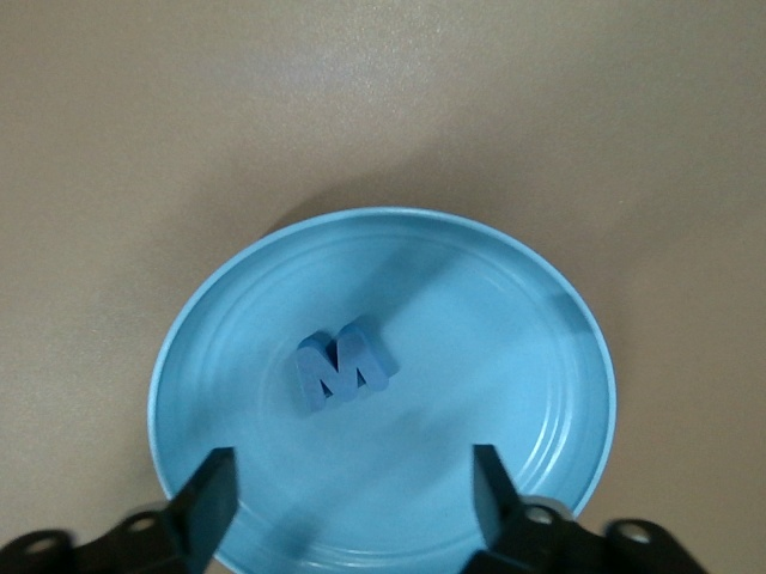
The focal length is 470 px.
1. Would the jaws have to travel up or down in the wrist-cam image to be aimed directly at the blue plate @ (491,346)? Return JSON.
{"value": "up"}
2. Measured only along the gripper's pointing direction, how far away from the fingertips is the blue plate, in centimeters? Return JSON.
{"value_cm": 4.9}
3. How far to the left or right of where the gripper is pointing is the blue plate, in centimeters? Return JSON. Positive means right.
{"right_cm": 5.9}
